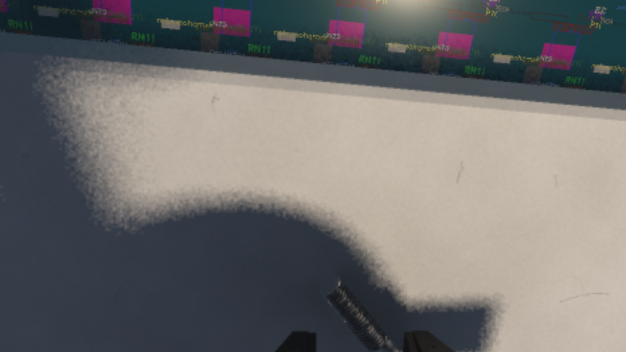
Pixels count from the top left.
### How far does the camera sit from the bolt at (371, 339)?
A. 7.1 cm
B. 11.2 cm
B. 11.2 cm

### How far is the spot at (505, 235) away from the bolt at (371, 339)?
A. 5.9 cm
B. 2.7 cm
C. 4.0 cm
C. 4.0 cm

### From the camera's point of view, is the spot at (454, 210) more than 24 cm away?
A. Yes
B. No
B. No

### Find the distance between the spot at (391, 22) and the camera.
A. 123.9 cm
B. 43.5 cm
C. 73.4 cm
C. 73.4 cm

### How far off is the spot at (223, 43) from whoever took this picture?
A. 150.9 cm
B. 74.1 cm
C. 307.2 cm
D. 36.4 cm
B. 74.1 cm

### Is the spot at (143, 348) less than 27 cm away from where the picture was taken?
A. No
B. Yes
B. Yes

